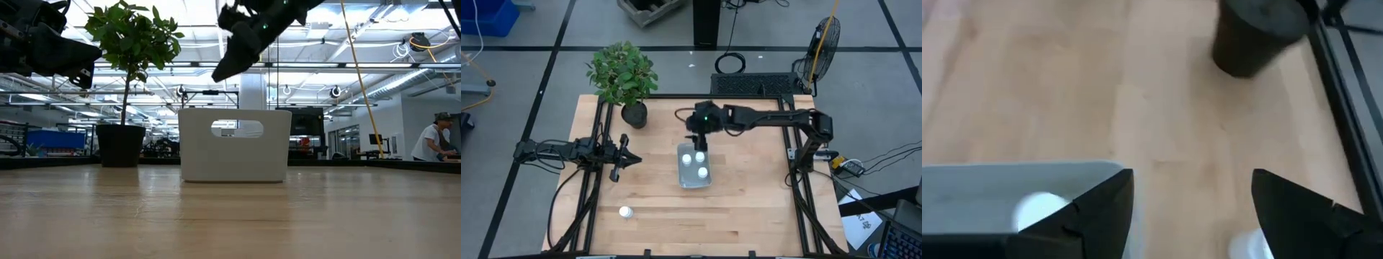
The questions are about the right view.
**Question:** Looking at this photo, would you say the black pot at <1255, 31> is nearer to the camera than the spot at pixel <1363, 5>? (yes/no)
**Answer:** yes

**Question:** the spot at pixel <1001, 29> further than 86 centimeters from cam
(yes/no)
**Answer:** no

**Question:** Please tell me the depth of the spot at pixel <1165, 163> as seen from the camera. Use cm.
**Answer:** around 30.5 centimeters

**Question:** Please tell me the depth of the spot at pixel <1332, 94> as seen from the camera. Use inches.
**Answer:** around 14.9 inches

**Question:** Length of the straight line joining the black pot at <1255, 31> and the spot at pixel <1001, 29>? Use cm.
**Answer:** around 31.5 centimeters

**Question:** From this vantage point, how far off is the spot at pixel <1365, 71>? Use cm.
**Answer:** around 182.1 centimeters

